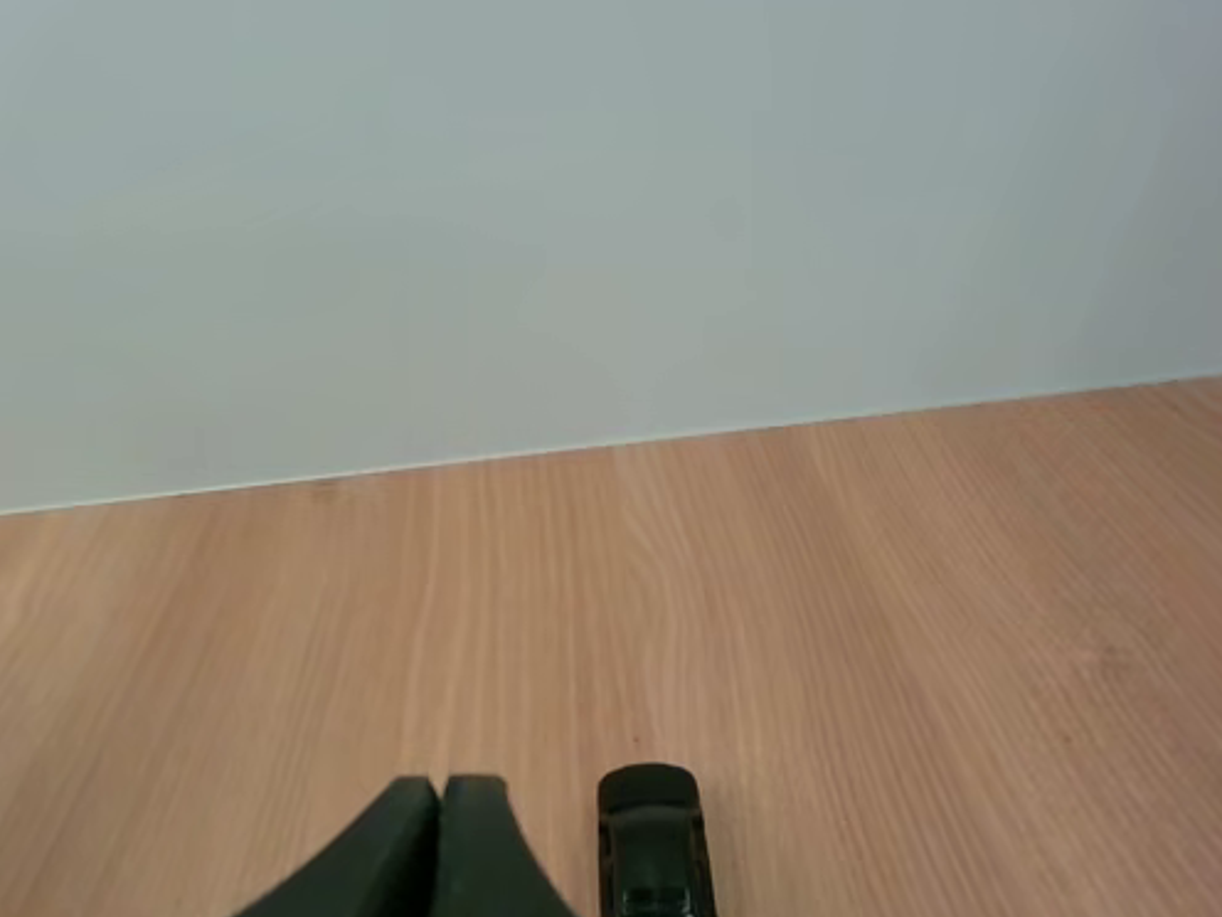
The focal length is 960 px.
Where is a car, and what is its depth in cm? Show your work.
Location: (659, 900)
Edges: (602, 879), (711, 875)
Size in the image = sqrt((711 - 602)^2 + (879 - 875)^2) = 109 px
Actual size ≈ 2.7 cm
Distance from the camera = focal length * actual size / size in the image = 960 * 2.7 / 109 = 23.8 cm
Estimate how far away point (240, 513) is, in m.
0.43
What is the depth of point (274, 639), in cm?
35.1
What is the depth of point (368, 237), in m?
0.38
